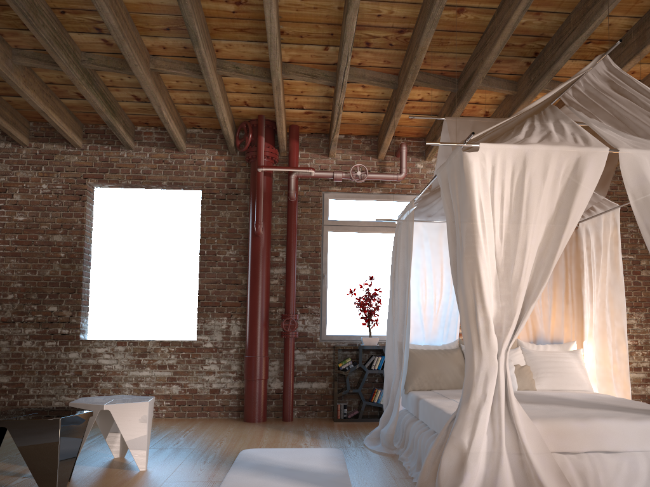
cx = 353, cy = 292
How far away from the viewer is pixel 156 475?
3852mm

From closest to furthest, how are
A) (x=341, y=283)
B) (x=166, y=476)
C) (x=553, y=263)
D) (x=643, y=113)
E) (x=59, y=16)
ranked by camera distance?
(x=553, y=263) < (x=643, y=113) < (x=166, y=476) < (x=59, y=16) < (x=341, y=283)

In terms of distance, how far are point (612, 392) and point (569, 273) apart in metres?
1.24

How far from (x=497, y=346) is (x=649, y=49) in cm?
295

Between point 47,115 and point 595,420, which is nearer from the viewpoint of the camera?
point 595,420

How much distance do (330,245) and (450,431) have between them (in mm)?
3813

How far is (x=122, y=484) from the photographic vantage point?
3.64 metres

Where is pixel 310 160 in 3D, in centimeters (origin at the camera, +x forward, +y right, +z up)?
(669, -51, 157)

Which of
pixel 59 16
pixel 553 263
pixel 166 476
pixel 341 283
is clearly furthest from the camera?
pixel 341 283

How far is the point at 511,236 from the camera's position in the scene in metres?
3.23

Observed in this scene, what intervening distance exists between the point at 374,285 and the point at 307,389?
57.8 inches

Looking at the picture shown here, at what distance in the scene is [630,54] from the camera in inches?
179

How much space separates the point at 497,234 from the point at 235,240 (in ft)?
13.1

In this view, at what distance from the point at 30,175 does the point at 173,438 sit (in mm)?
3581

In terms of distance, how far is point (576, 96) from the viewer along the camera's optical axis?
3.83 metres

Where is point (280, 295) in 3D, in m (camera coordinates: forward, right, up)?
(6.55, -0.85, -0.05)

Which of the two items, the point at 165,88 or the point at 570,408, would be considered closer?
the point at 570,408

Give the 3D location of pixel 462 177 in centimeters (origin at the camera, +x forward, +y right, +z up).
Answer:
(325, 63, 66)

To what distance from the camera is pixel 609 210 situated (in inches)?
194

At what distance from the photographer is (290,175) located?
247 inches

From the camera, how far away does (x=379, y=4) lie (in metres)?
4.28

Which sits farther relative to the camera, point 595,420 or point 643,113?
point 643,113

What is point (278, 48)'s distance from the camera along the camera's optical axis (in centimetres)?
450
